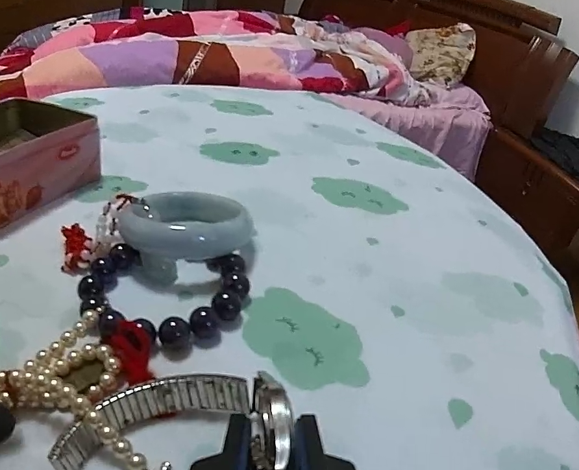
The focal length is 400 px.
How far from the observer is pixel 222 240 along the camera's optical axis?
19.2cm

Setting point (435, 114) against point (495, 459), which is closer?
point (495, 459)

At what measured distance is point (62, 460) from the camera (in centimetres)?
9.8

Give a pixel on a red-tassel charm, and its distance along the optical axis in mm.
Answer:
[77,247], 194 mm

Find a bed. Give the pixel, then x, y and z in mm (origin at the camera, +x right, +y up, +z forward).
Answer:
(215, 53), at (-200, 539, 1061)

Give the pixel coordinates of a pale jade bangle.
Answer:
[186,225]

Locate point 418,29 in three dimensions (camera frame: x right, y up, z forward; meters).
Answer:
(0.670, 1.114, 1.816)

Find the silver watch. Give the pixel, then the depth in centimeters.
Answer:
(275,423), 10.3 centimeters

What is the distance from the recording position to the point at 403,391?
0.150 meters

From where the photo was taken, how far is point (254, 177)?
30.1 cm

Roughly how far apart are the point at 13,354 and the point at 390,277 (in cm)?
19.7

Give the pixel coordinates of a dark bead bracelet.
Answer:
[176, 325]

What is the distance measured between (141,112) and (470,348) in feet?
1.261

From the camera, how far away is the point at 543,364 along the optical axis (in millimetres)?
170

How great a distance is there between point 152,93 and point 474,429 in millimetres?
479

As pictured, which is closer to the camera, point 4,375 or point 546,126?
point 4,375

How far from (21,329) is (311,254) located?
160mm

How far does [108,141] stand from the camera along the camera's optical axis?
33.7cm

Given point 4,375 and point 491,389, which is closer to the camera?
point 4,375

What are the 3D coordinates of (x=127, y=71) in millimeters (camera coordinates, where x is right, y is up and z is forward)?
(-399, 444, 910)

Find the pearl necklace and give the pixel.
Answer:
(56, 380)

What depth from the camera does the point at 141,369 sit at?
138 mm

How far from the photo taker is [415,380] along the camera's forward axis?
15.6 cm
